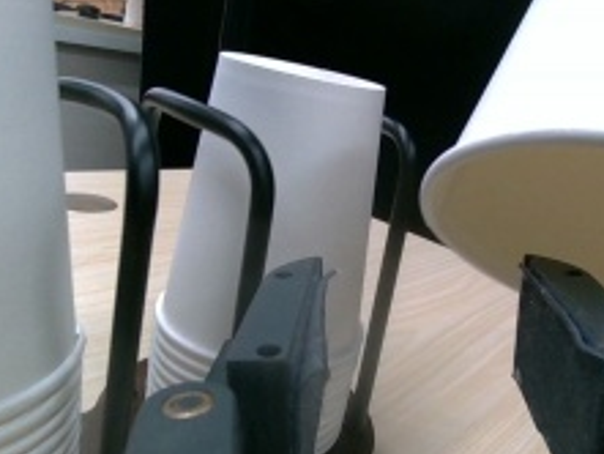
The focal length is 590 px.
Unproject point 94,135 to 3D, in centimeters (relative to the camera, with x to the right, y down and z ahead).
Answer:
(-52.6, -23.2, 159.6)

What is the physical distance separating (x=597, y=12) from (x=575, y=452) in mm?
74

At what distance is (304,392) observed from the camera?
80 millimetres

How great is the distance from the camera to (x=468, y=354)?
0.336 m

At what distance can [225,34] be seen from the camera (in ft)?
4.778

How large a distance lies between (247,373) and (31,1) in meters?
0.095

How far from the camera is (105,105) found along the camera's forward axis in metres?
0.156

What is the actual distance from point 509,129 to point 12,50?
3.83 inches

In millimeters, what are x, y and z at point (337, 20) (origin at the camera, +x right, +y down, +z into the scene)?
(85, -469, 1380)

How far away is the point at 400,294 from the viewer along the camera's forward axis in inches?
16.04

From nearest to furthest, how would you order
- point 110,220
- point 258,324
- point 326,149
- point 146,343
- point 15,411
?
point 258,324, point 15,411, point 326,149, point 146,343, point 110,220

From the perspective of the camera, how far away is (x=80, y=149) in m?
1.638

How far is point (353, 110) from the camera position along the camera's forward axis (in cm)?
17.8

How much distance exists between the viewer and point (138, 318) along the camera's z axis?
142 mm

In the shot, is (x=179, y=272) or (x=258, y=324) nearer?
(x=258, y=324)

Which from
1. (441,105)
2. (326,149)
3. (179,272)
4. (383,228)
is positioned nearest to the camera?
(326,149)

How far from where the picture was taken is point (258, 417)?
2.99 inches

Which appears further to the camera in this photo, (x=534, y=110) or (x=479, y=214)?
(x=479, y=214)

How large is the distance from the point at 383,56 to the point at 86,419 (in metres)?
1.217

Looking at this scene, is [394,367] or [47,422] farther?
[394,367]

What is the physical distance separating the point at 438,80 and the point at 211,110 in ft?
3.819

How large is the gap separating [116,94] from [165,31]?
1.337 m

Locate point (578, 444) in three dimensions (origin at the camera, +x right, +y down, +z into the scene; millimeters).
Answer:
(38, 30, 76)
